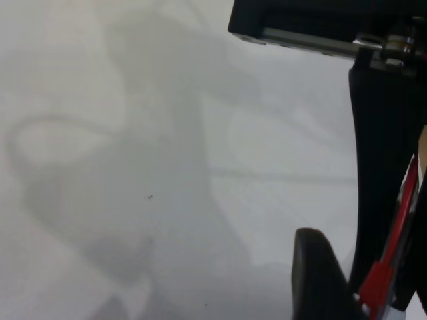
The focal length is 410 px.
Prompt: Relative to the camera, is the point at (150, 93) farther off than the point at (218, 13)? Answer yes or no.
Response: no

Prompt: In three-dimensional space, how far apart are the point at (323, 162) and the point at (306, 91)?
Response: about 6.8 cm

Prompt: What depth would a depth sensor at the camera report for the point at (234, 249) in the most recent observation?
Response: about 26.7 cm

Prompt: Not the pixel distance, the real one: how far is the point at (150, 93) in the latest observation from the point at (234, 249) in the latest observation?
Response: about 12.2 cm

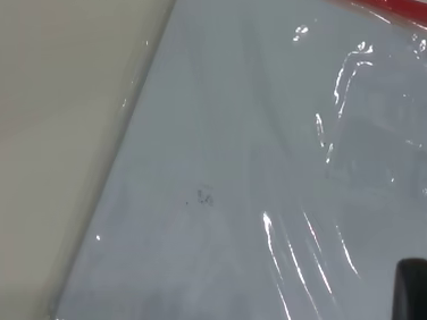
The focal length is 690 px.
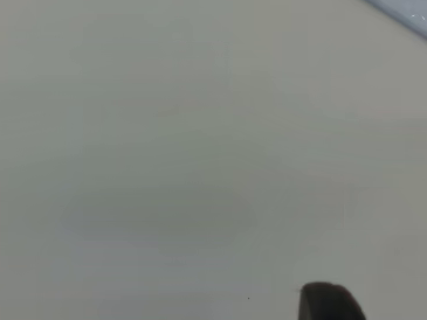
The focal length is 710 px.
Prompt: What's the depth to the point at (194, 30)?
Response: about 56.7 cm

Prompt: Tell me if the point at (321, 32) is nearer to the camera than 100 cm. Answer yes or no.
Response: yes

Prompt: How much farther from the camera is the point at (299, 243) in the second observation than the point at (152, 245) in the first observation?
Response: 11.9 cm

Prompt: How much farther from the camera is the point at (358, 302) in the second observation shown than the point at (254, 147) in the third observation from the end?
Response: 5.2 cm

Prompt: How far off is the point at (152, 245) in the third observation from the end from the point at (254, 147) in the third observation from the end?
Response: about 11.0 cm

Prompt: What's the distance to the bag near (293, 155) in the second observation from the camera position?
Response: about 37.4 cm

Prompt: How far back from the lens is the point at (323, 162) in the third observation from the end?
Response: about 33.3 cm

